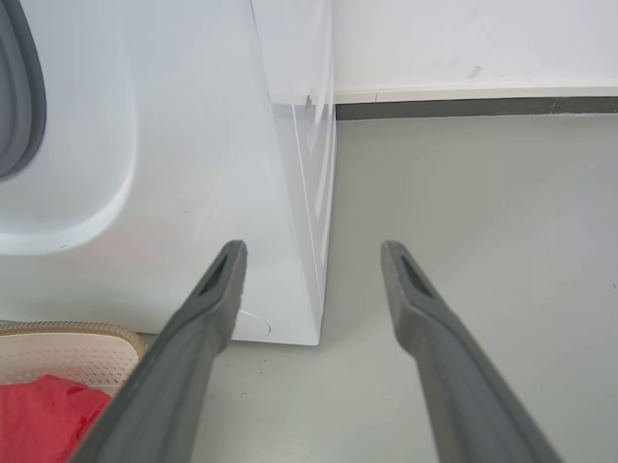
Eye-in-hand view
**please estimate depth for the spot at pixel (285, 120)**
22.3 centimeters

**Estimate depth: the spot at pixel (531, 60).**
69.7 centimeters

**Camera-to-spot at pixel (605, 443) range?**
37.8 centimeters

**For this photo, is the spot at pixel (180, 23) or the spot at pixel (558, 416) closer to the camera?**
The spot at pixel (180, 23)

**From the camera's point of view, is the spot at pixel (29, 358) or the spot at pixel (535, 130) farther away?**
The spot at pixel (535, 130)

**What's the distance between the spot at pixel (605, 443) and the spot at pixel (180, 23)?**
57.6 centimeters

